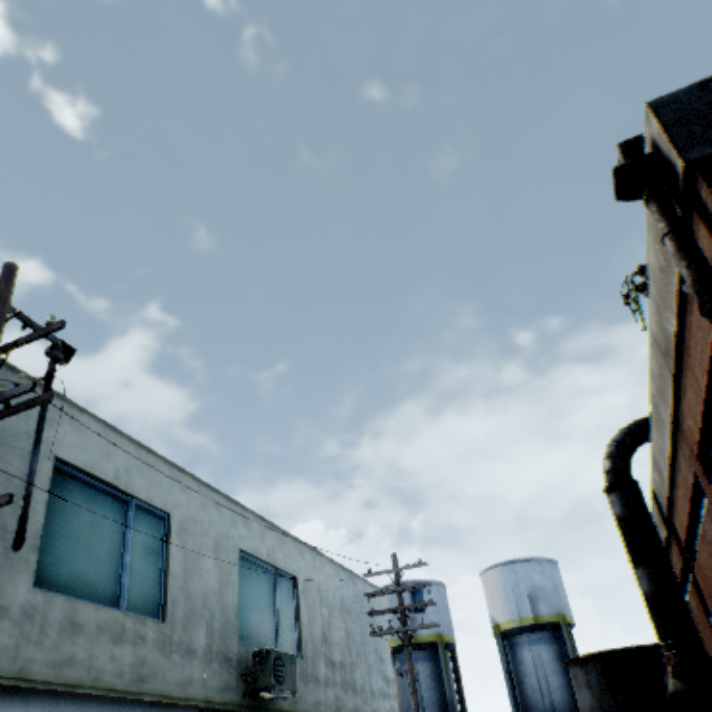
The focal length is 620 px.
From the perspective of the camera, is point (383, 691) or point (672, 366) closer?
point (672, 366)

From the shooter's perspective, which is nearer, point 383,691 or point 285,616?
point 285,616

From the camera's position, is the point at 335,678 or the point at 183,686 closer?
the point at 183,686

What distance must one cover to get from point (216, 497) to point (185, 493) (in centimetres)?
137

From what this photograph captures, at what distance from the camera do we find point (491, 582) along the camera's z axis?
32.7m

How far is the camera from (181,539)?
44.3ft

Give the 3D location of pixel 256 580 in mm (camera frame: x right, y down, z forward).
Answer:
(-2815, 6259, 16484)

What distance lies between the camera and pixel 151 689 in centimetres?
1106

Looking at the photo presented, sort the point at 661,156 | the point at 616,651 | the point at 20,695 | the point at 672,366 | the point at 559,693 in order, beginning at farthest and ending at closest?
1. the point at 559,693
2. the point at 616,651
3. the point at 20,695
4. the point at 672,366
5. the point at 661,156

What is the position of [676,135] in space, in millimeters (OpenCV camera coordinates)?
(2056, -1411, 4313)

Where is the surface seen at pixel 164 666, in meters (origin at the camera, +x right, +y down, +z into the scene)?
(-3.86, 6.23, 11.62)

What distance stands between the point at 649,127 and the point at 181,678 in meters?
12.4

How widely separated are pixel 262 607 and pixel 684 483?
11.9 meters

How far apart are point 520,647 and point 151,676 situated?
963 inches

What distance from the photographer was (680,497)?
338 inches

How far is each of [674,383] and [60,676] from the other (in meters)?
9.76

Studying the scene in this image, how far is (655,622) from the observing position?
31.6ft

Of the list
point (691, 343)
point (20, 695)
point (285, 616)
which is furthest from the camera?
point (285, 616)

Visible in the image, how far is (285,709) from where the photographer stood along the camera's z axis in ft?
50.3

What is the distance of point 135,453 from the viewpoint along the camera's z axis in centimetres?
1295

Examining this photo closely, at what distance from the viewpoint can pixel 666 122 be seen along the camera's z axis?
4397mm

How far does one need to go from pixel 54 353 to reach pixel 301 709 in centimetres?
1159

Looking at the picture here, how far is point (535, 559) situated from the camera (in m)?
32.4
